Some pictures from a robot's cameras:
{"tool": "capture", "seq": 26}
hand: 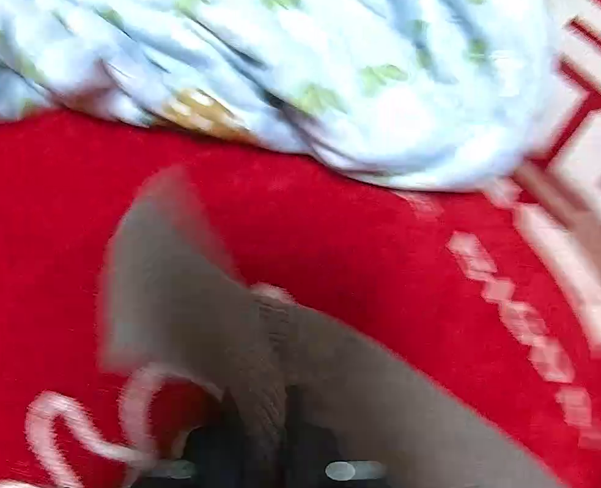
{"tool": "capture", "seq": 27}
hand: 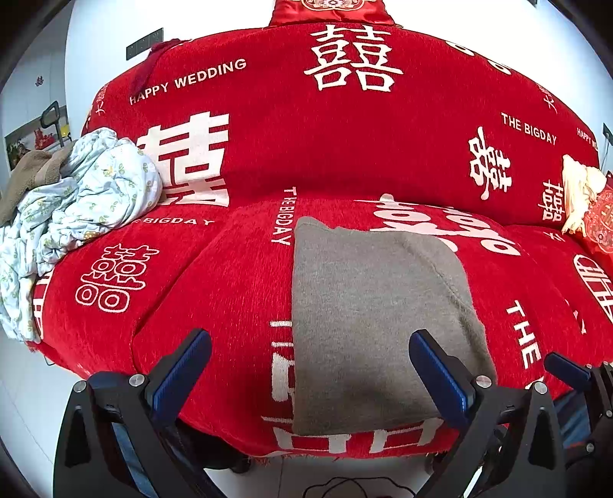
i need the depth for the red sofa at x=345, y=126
49.6 centimeters
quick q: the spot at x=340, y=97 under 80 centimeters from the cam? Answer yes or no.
yes
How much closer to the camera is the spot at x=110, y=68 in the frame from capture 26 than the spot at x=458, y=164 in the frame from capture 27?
34.1 centimeters
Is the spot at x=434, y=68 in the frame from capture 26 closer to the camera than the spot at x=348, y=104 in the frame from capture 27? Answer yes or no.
yes
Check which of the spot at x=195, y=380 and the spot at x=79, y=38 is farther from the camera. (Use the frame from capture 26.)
the spot at x=79, y=38
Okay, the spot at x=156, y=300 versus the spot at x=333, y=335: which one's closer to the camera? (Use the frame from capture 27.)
the spot at x=333, y=335
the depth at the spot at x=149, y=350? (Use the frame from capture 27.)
25.0 centimeters
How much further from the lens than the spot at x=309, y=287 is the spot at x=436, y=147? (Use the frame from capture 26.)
5.3 centimeters
